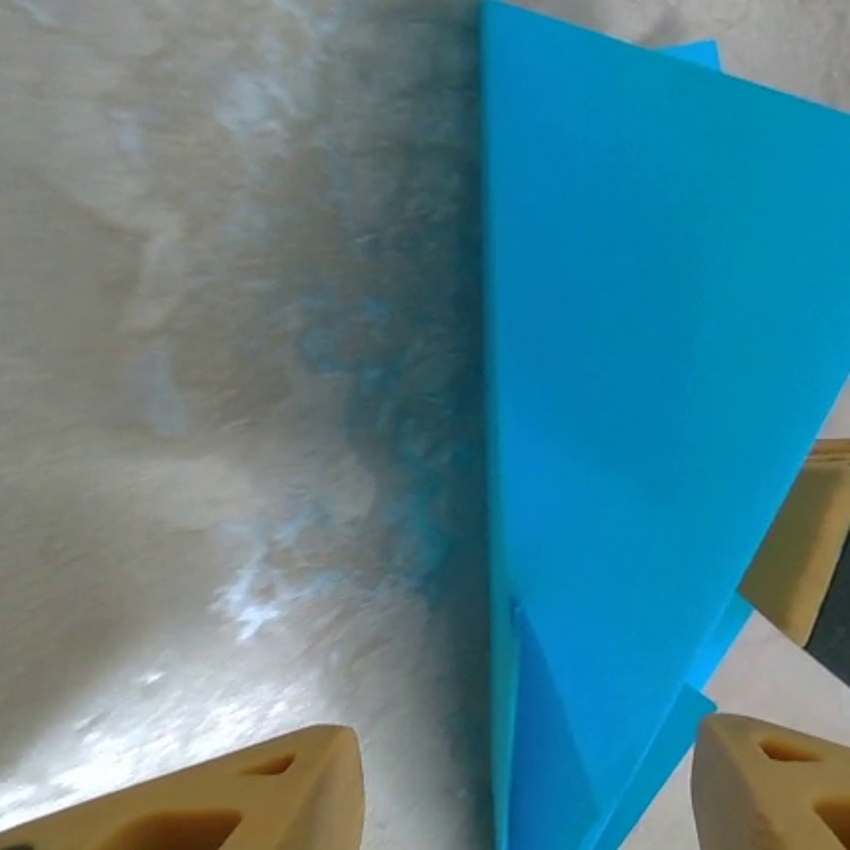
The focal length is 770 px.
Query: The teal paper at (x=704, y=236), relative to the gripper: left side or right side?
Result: That's right.
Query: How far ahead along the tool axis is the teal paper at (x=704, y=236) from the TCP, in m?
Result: Estimated 0.038 metres.
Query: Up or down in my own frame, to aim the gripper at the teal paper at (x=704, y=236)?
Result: The gripper should go up.
